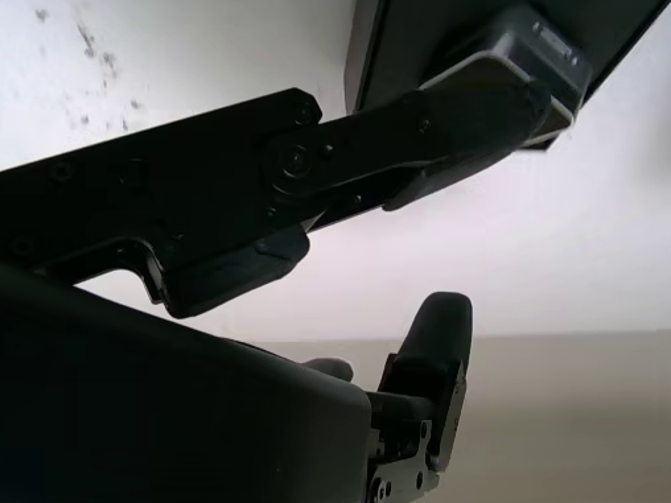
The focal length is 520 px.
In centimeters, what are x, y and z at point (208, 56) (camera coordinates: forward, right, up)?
(21.5, -5.3, 8.1)

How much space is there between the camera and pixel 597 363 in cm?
77.9

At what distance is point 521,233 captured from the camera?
40.6cm

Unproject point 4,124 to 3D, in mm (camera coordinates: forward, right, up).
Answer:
(246, -159, 61)

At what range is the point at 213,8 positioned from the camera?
193 millimetres

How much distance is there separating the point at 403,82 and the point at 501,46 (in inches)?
1.50

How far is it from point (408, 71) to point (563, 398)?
2.358 ft

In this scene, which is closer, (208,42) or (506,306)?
(208,42)

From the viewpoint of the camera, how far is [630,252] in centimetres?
45.9

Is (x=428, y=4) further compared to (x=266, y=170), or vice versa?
(x=428, y=4)

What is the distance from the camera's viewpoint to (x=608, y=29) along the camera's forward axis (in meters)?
0.162

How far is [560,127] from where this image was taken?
0.161 metres

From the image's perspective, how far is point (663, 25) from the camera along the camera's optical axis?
21.4 centimetres

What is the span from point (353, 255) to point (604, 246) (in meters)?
0.213

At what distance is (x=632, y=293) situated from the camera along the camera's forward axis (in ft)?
1.898

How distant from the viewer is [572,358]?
2.554 ft

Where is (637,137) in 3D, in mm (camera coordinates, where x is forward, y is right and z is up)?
(290, 168, 63)

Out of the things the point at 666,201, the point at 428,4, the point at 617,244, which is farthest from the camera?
the point at 617,244

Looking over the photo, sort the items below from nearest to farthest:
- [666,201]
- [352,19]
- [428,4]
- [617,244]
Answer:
[428,4] → [352,19] → [666,201] → [617,244]

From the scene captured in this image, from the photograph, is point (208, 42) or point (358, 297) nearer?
point (208, 42)

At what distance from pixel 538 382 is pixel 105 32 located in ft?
2.432

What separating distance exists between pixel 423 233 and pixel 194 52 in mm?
229

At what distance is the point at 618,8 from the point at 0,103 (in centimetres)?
24.9
